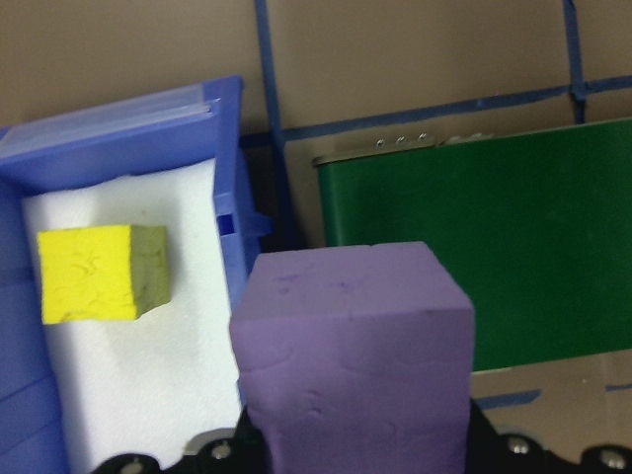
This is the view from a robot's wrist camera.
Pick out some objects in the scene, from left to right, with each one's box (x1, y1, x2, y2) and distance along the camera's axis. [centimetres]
1. blue plastic bin: [0, 77, 270, 474]; 31.0 cm
2. yellow block: [38, 225, 171, 324]; 28.8 cm
3. green box: [315, 120, 632, 370]; 29.7 cm

